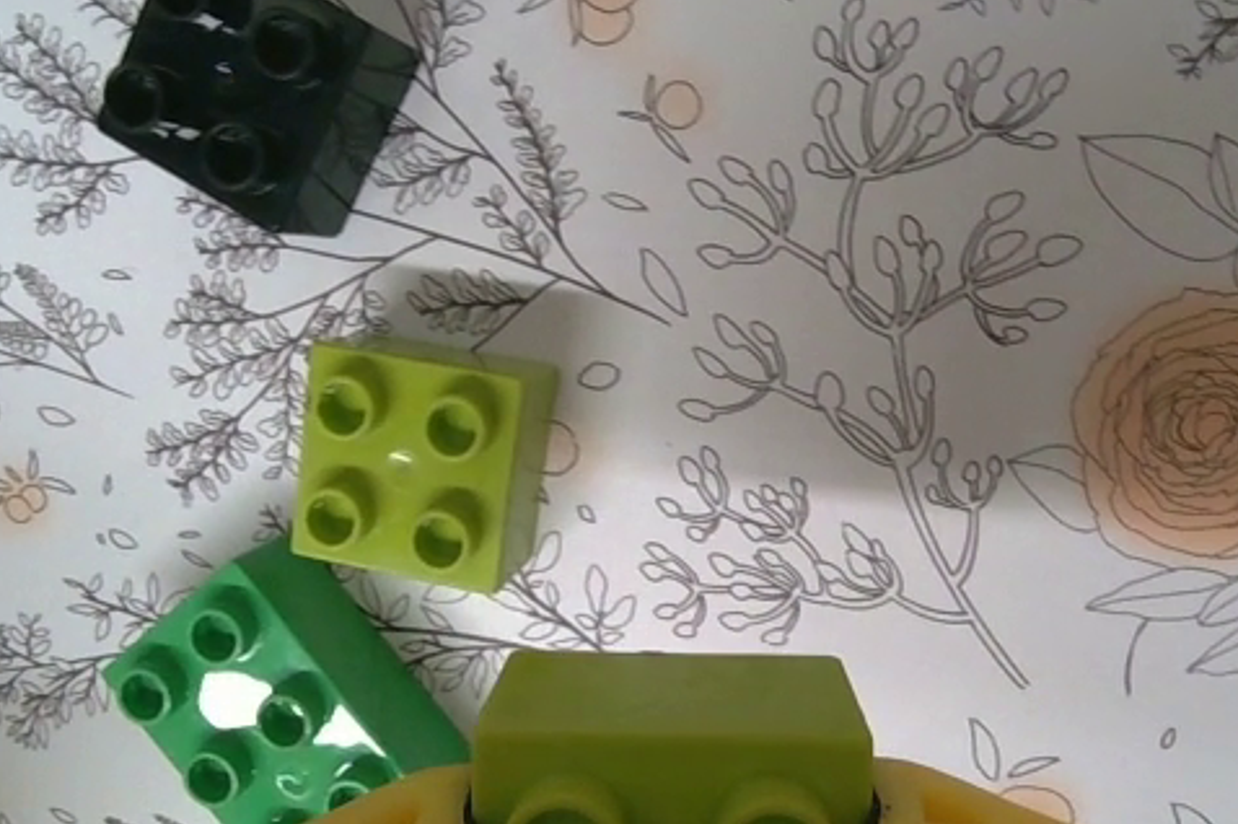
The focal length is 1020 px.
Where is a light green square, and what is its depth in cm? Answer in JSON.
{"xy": [426, 462], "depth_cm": 14.1}
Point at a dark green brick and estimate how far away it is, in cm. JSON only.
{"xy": [270, 695], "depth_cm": 14.7}
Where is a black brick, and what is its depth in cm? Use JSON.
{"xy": [260, 76], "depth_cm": 13.6}
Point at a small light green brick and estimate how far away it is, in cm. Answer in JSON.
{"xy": [672, 763], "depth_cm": 7.9}
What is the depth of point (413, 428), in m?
0.141
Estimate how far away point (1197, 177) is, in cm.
13.8
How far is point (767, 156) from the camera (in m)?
0.147
